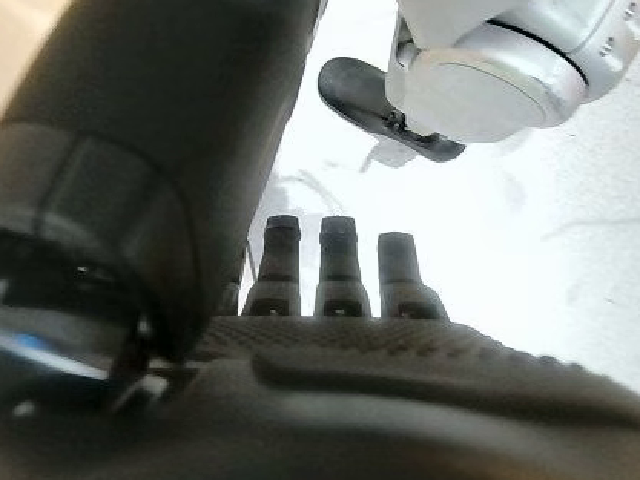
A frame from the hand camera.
What is the distance between point (487,213) and point (605,115), measured point to point, in inches? Tell me briefly.
Straight-line distance, point (487,213) to point (605,115): 7.7 inches.
Estimate how far from the lens point (482,189) is. Use inches. Tell me briefly.
The camera sees point (482,189) at a depth of 26.6 inches.
Work out how far point (496,250) is from point (385,203). Use inches. Tell me briefly.
The Euclidean distance from point (496,250) to point (385,203) measures 6.4 inches.
Point (487,213): more than 21 inches from the lens or not? Answer yes or no.
yes
Compute the depth of point (389,154) in camera coordinates. Use inches. Tell me briefly.
The distance between the lens and point (389,154) is 27.0 inches.
Please tell me the depth of point (605,115) as seen from the camera. Use inches. Tell me briefly.
Point (605,115) lies at roughly 25.6 inches from the camera.
